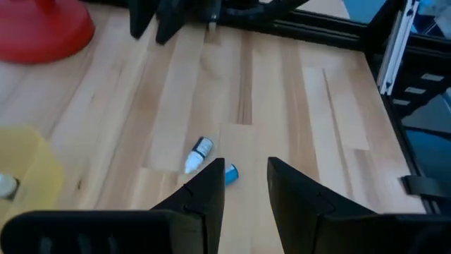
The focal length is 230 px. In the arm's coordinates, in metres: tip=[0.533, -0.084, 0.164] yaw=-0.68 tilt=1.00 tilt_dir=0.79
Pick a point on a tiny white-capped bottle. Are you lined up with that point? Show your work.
Tiny white-capped bottle: at (202, 147)
Spot straight below the gripper: (212, 239)
Error right in the image ~ -0.019 m
Error up in the image ~ 0.094 m
Image right, in the arm's axes = (cos(yaw), sin(yaw)) = (cos(-0.68), sin(-0.68)) = (0.778, -0.629)
Image up, in the arm's axes = (-sin(yaw), cos(yaw)) = (0.629, 0.778)
Move = error right * image right + error up * image up = -0.019 * (0.778, -0.629) + 0.094 * (0.629, 0.778) = (0.044, 0.085) m
Goal = tip + move = (0.533, -0.084) + (0.044, 0.085) = (0.577, 0.001) m
Length of the move = sqrt(0.044**2 + 0.085**2) = 0.096 m
Lined up (within 0.02 m)? 0.096 >= 0.02, so no
